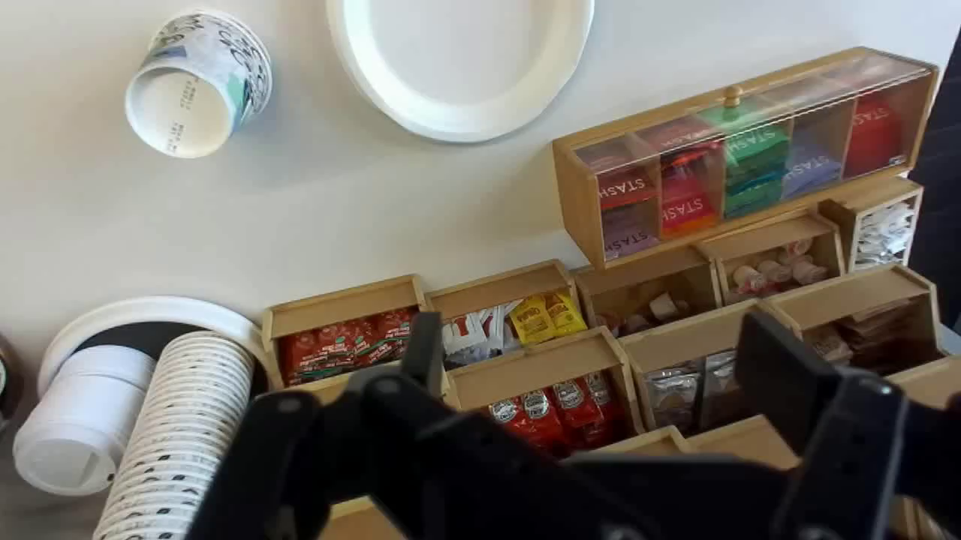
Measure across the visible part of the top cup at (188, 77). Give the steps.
Physical span: about 8.2 cm
Opposite edges: (152, 41), (239, 127)
Span in the image = sqrt((239 - 152)^2 + (127 - 41)^2) = 122 px
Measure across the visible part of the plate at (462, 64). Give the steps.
Physical span: about 20.1 cm
Opposite edges: (346, 71), (573, 71)
Span in the image = 573 - 346 = 227 px
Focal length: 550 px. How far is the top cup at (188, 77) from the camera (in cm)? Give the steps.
Depth = focal length * physical span / span in the image = 550 * 8.2 / 122 = 37.0 cm
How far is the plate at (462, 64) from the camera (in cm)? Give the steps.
Depth = focal length * physical span / span in the image = 550 * 20.1 / 227 = 48.7 cm
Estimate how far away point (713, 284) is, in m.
0.591
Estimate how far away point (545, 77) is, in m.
0.506
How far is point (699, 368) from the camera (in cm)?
55.4
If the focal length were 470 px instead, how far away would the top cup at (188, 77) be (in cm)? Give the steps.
Depth = focal length * physical span / span in the image = 470 * 8.2 / 122 = 31.6 cm
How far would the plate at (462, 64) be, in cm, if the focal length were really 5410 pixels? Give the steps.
Depth = focal length * physical span / span in the image = 5410 * 20.1 / 227 = 479.0 cm
